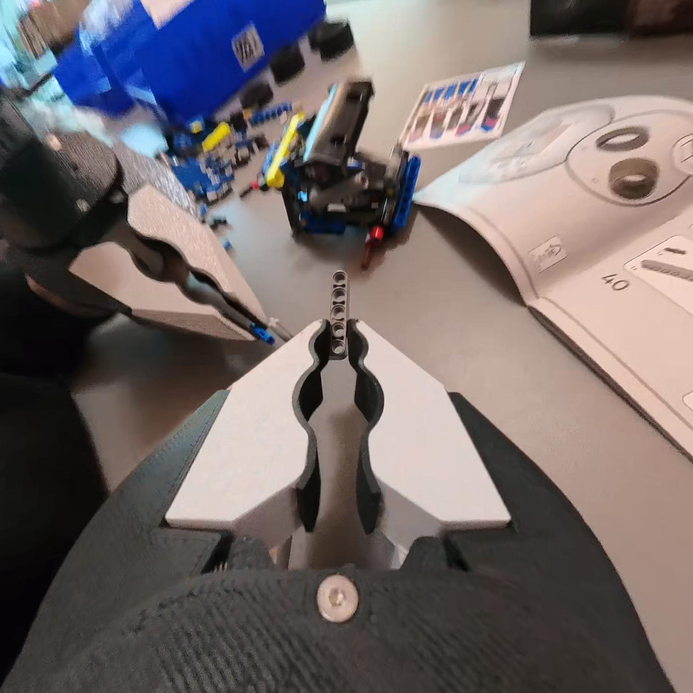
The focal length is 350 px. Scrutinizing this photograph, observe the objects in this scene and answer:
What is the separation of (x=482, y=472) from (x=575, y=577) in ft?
0.071

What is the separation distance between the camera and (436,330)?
18.4cm

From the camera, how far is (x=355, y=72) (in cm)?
38.6

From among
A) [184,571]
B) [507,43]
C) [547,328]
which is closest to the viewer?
[184,571]

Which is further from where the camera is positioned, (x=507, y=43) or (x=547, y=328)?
(x=507, y=43)

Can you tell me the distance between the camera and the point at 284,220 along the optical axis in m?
0.295

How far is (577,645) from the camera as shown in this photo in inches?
1.77

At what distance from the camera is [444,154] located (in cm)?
25.7

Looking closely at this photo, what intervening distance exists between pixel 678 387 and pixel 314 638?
15.2 centimetres

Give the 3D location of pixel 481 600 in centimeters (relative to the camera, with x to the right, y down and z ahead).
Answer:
(1.9, 3.6, 4.9)

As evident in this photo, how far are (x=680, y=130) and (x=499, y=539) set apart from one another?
0.660 ft

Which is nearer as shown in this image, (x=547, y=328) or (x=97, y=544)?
(x=97, y=544)

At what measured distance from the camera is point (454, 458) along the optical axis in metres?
0.076

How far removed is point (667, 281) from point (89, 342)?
403mm

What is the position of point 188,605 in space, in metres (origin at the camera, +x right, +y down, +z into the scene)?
(-0.022, 0.036, 0.047)

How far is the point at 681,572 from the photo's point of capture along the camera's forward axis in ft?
0.352

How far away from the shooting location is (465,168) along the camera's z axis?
23.0 cm

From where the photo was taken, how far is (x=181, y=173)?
1.271 ft

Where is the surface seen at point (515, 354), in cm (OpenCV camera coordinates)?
(7.7, 0.4, 16.2)

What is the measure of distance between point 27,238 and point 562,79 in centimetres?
34.4

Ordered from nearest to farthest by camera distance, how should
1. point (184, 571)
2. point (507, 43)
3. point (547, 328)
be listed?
point (184, 571), point (547, 328), point (507, 43)
